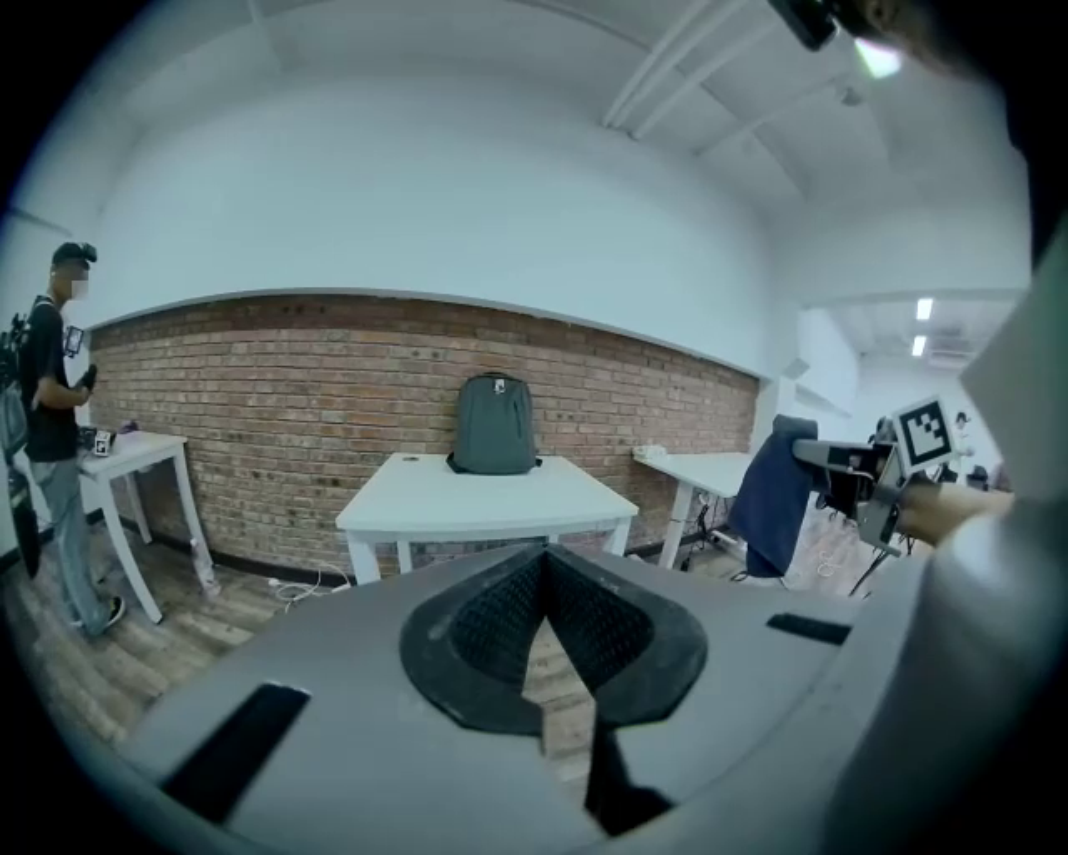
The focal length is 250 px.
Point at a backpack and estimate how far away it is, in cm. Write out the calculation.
Position in the image: (494, 423)
Endpoints: (456, 424), (533, 424)
Apparent span = 533 - 456 = 77 px
True span ~ 28.8 cm
Distance from the camera = focal length * true span / apparent span = 250 * 28.8 / 77 = 93.5 cm
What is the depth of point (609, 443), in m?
1.351
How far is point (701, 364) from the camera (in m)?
1.503
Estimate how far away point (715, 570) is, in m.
1.449
